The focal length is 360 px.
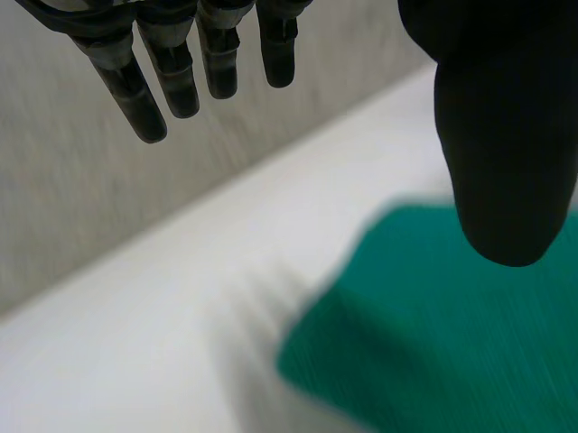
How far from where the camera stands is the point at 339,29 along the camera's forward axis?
27.90 inches

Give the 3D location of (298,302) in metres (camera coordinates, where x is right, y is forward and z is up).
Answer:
(0.008, 0.314, -0.074)

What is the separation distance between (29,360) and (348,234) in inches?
16.39

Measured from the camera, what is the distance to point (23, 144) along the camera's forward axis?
54.0 cm

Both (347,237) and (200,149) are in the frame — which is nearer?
(347,237)

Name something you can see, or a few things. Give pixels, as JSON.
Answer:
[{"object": "green cloth", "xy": [433, 326]}]

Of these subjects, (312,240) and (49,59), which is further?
(49,59)

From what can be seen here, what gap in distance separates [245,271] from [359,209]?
0.480 ft

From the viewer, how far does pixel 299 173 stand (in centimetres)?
58.6

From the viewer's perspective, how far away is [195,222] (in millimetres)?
599

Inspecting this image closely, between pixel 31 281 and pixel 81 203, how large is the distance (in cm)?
15.8

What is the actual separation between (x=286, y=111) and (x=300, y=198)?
28.0 centimetres

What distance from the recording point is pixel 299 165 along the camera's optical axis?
0.62 meters

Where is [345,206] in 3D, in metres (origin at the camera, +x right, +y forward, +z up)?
(0.066, 0.423, 0.016)

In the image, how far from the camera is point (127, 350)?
1.175 ft

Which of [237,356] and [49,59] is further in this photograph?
[49,59]

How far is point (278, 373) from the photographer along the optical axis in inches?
10.22

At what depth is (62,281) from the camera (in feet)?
2.02
